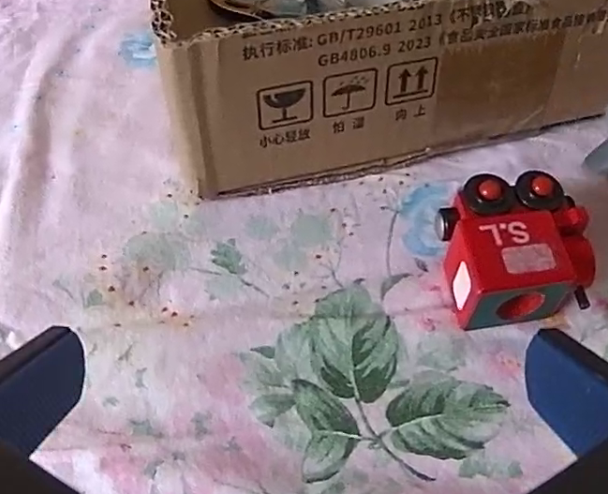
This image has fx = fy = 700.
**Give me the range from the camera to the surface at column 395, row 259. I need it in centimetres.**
25.8

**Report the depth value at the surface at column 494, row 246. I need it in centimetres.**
22.7

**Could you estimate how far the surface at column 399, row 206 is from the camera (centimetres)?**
27.4

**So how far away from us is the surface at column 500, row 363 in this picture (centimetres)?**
23.0

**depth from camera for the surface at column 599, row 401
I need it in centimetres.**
10.7

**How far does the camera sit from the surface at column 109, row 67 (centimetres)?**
33.1

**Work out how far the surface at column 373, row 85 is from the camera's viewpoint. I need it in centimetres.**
24.8

